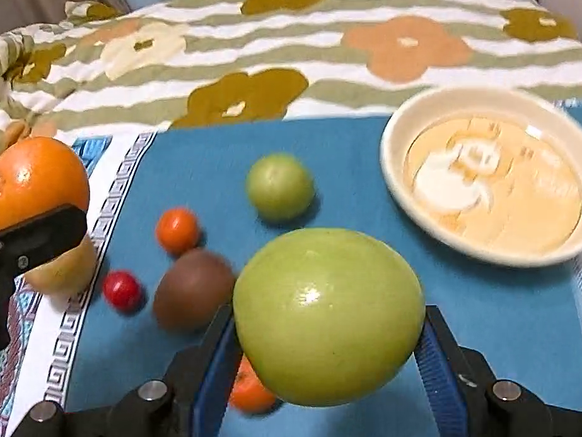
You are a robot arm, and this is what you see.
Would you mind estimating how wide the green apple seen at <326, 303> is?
Approx. 4.9 centimeters
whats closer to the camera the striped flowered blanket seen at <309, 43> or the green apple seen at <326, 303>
The green apple
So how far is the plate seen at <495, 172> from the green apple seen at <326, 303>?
Approx. 27.4 centimeters
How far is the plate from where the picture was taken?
Approx. 31.2 centimeters
